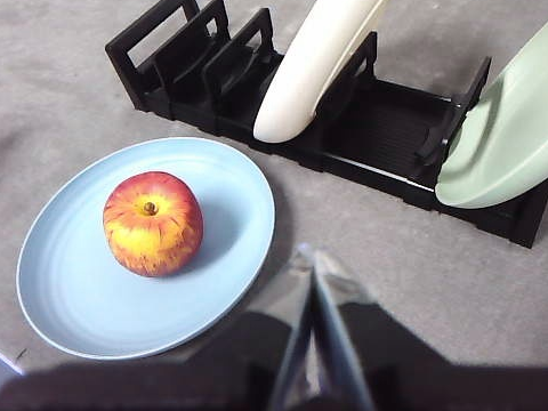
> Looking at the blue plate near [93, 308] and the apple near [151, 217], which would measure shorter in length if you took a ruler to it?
apple
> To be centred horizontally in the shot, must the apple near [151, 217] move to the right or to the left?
right
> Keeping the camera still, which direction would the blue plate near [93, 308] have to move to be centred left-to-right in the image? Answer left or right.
right
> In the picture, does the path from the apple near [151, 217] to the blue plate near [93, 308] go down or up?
down
